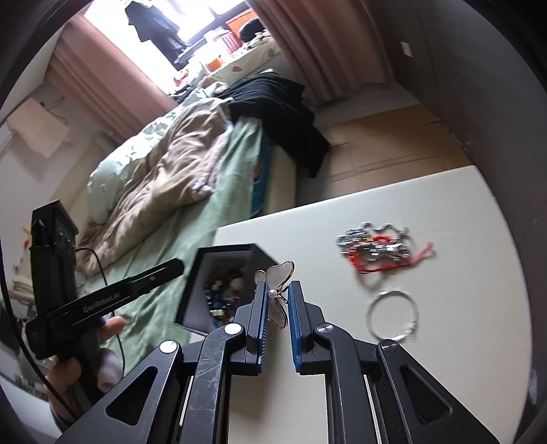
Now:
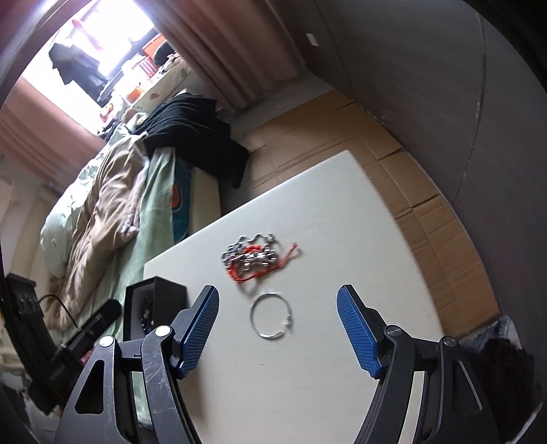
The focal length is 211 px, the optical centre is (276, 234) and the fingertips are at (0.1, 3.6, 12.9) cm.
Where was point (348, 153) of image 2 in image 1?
[474, 169]
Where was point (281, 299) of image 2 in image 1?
[408, 300]
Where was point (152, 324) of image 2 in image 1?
[226, 300]
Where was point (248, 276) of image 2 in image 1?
[373, 267]
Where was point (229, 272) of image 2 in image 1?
[350, 259]
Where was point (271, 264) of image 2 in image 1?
[402, 259]
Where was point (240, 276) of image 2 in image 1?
[363, 266]
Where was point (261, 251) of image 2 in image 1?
[391, 244]
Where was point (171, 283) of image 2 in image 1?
[266, 257]
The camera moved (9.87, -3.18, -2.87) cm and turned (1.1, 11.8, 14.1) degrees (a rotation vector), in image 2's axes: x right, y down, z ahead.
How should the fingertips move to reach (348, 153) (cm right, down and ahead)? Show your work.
Same point in image 1: (474, 169)
Lens distortion: too large to triangulate
Estimated depth ≈ 25.1 cm
Right of the camera ≈ 9.4 cm
Down from the camera ≈ -10.6 cm
From the fingertips = (right, down, depth) − fingertips = (9.4, -10.6, 25.1) − (0.1, 3.6, 12.9) = (9.3, -14.2, 12.2) cm
Between the fingers? no
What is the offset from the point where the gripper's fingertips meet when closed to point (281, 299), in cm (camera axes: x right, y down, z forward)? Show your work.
Same point in image 1: (408, 300)
Lens distortion: too large to triangulate
Estimated depth ≈ 22.2 cm
Right of the camera ≈ 0.5 cm
Down from the camera ≈ 7.1 cm
From the fingertips = (right, down, depth) − fingertips = (0.5, 7.1, 22.2) − (0.1, 3.6, 12.9) = (0.4, 3.5, 9.3) cm
Between the fingers? no
